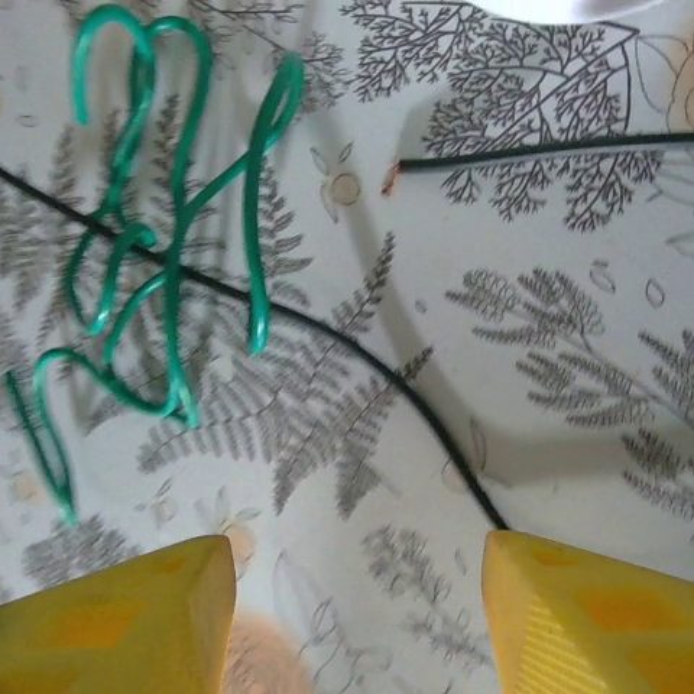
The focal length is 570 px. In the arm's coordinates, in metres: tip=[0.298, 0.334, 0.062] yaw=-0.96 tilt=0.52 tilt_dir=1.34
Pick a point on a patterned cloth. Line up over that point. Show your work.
Patterned cloth: at (577, 363)
Where the gripper would land: (423, 482)
Error right in the image ≈ 0.035 m
Error up in the image ≈ 0.029 m
Image right, in the arm's axes = (cos(yaw), sin(yaw)) = (cos(-0.96), sin(-0.96)) = (0.574, -0.819)
Image up, in the arm's axes = (-sin(yaw), cos(yaw)) = (0.819, 0.574)
Move = error right × image right + error up × image up = 0.035 × (0.574, -0.819) + 0.029 × (0.819, 0.574) = (0.044, -0.012) m
Target = tip + move = (0.298, 0.334) + (0.044, -0.012) = (0.342, 0.322) m
Distance to move = √(0.044² + (-0.012)²) = 0.046 m
Already lined up (within 0.02 m)? 0.046 ≥ 0.02, so no
